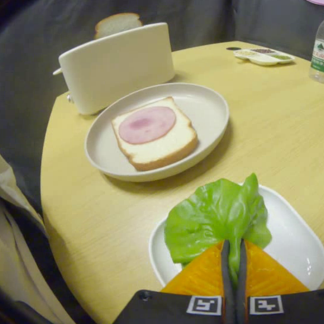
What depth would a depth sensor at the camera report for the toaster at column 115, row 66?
322 mm
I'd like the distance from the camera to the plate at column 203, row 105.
294 mm
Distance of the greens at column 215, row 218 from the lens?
140 mm
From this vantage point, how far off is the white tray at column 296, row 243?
134 mm
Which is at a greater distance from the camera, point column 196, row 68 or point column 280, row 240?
Point column 196, row 68
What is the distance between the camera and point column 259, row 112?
285 mm
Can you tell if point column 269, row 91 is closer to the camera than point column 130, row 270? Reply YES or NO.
NO
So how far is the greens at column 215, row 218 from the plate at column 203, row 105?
219 mm
